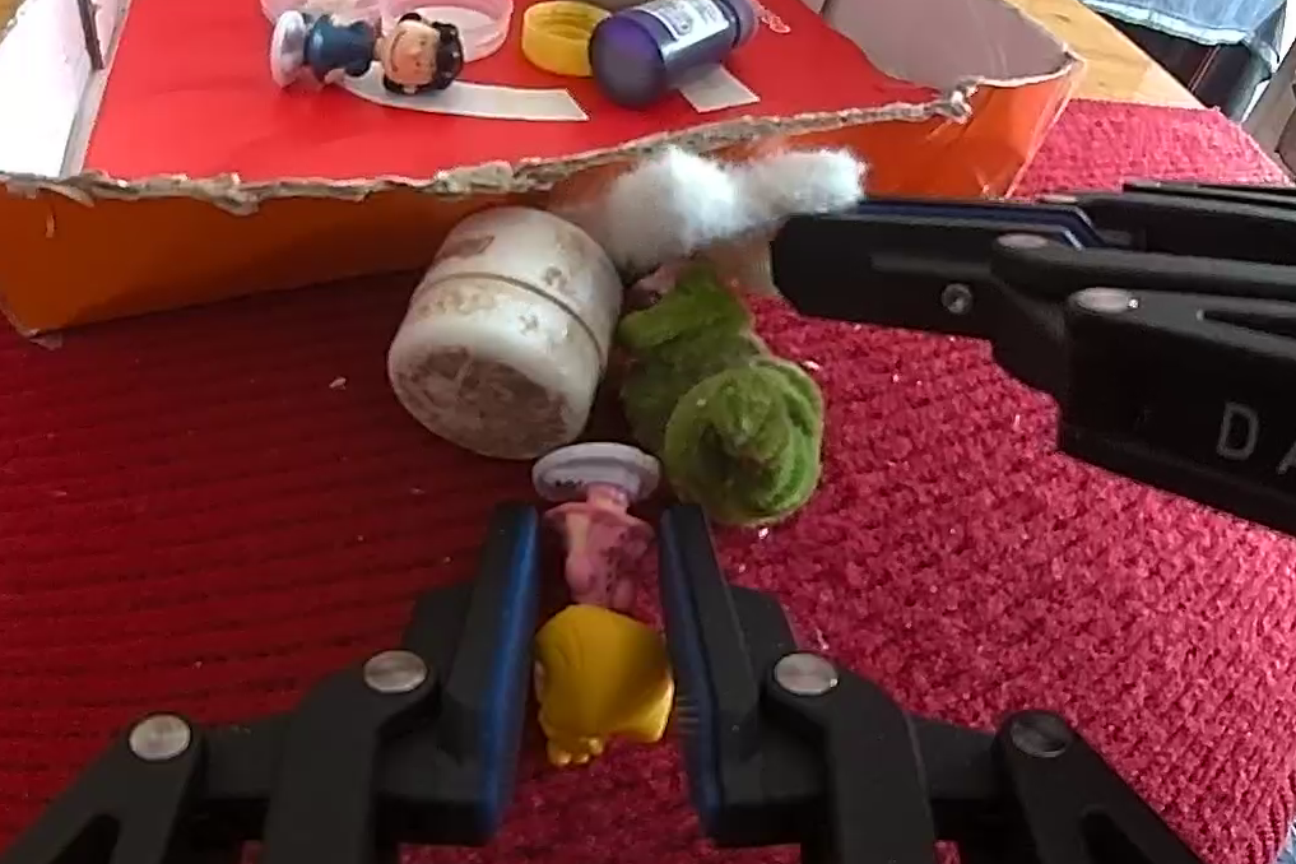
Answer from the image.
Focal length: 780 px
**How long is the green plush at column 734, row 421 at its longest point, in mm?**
41 mm

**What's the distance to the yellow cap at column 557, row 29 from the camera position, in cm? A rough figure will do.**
23 cm

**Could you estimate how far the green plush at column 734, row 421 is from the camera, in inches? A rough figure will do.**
4 in

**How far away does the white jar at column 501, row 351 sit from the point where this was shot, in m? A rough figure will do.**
0.12 m

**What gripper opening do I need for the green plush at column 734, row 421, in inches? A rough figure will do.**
1 in

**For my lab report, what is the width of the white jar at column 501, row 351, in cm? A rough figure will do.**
3 cm

